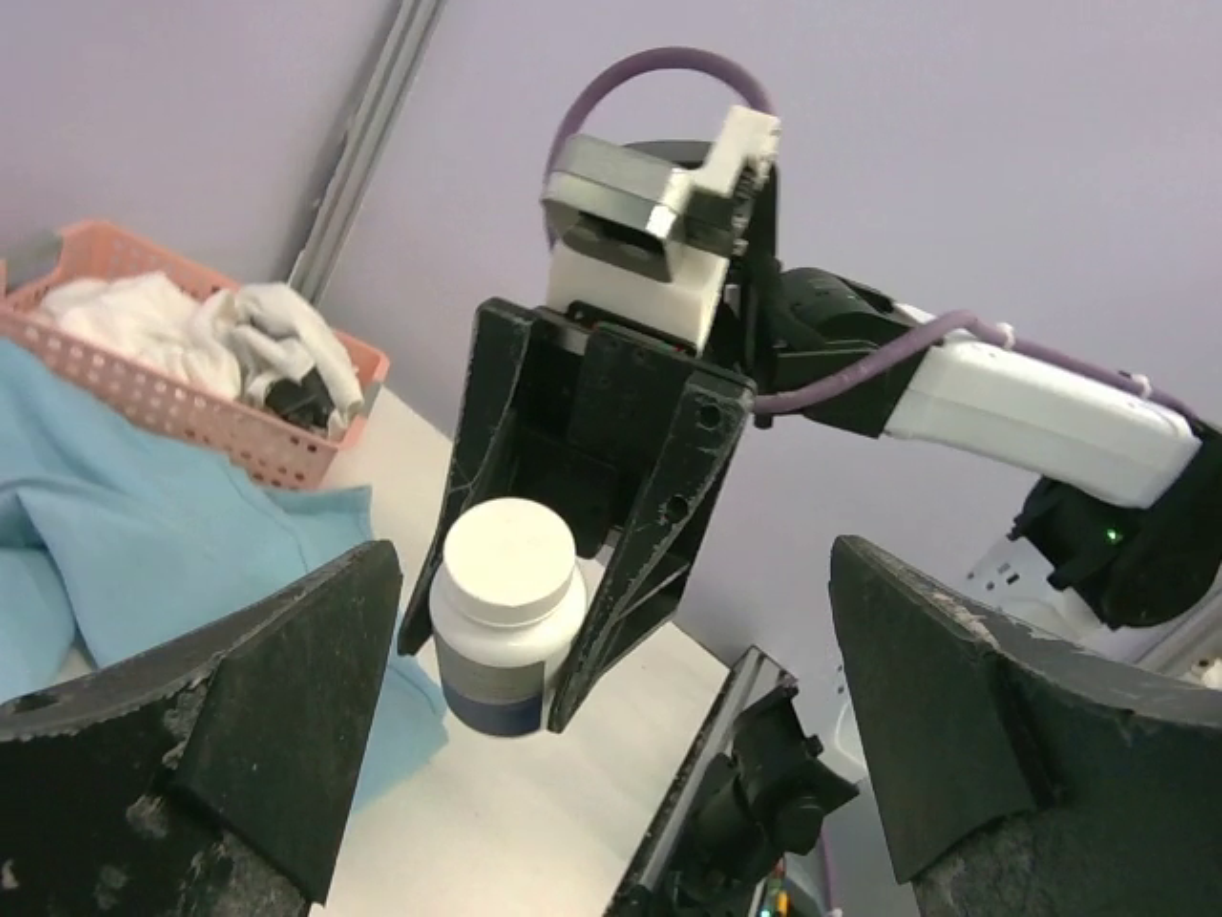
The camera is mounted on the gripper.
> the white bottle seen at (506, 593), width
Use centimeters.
4.5
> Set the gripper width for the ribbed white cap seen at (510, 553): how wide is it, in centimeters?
3.8
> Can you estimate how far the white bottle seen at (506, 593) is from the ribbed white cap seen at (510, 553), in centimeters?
1.4
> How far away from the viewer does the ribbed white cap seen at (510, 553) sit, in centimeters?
21.8
